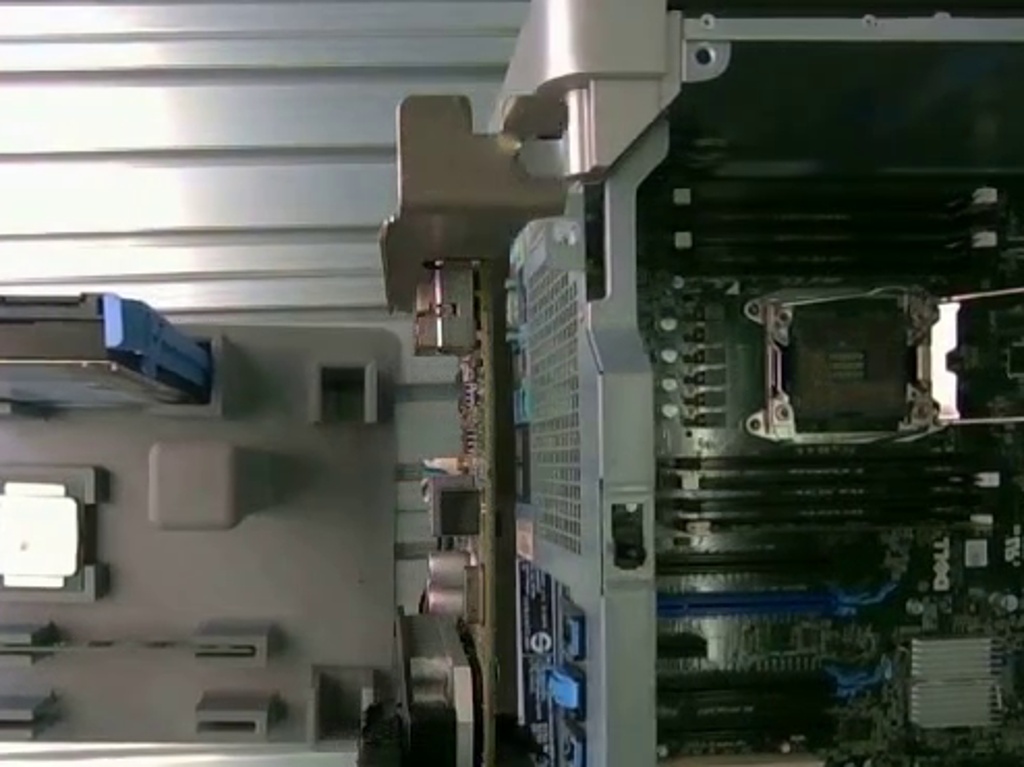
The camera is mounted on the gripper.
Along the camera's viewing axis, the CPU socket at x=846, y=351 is 40cm out.
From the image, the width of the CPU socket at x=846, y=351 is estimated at 8cm.
